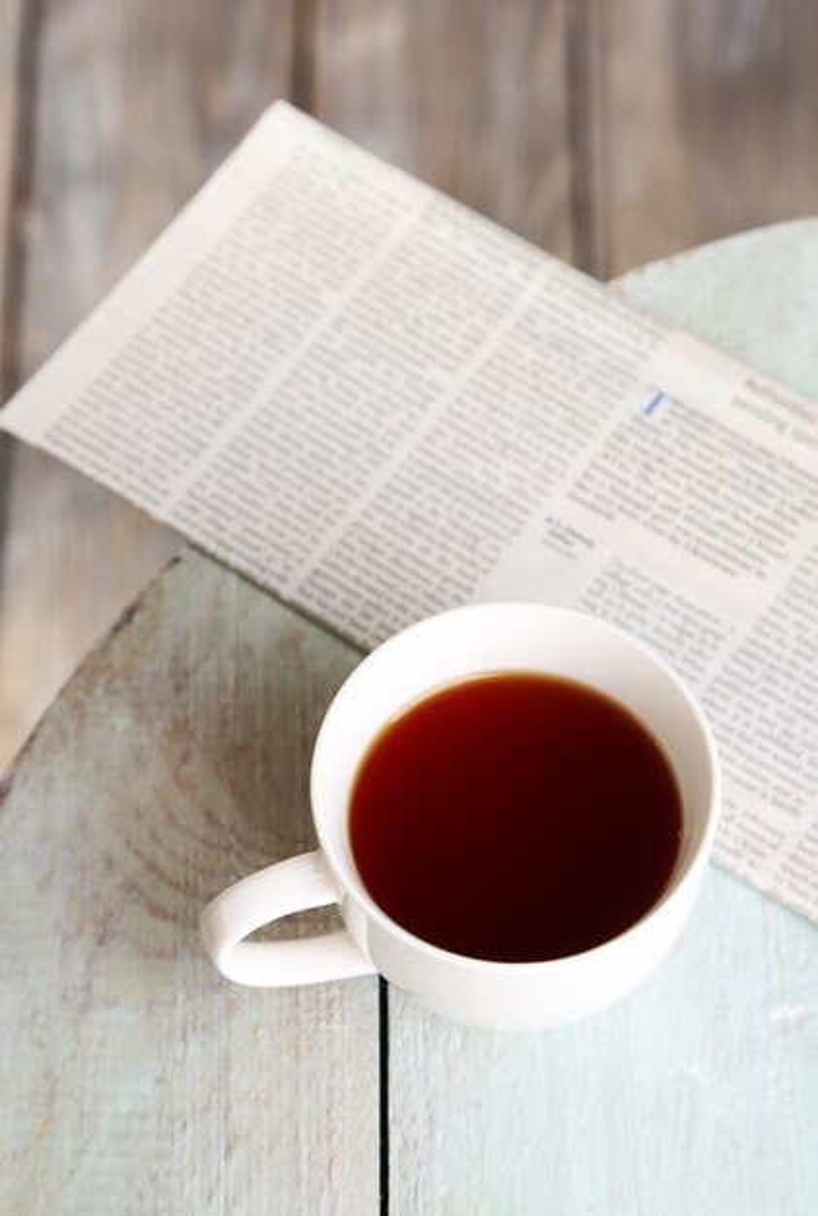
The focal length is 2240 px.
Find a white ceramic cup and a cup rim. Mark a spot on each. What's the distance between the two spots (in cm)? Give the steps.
White ceramic cup: pixel (362, 913), depth ~ 48.3 cm
Cup rim: pixel (572, 958), depth ~ 47.2 cm
Difference in the image plane ~ 4.5 cm
Depth difference = 48.3 - 47.2 = 1.1 cm
Straight-line distance = sqrt(difference in the image plane**2 + depth difference**2) = sqrt(4.5**2 + 1.1**2) = 4.6 cm
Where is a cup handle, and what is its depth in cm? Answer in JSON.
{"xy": [274, 906], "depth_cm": 48.9}
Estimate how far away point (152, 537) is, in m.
0.60
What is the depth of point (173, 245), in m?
0.65
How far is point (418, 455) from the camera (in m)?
0.60
